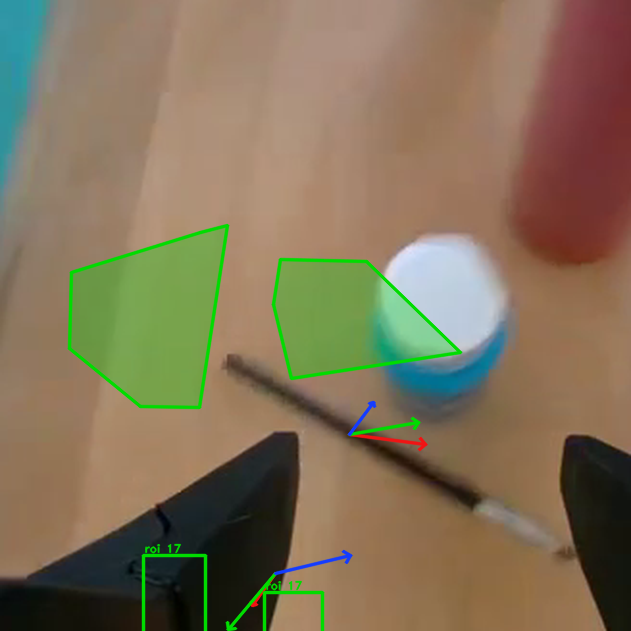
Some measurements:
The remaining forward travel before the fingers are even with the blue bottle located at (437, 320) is 0.028 metres.
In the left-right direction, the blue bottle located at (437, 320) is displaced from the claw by 0.004 metres to the right.
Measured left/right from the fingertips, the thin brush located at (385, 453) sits 0.005 metres to the left.
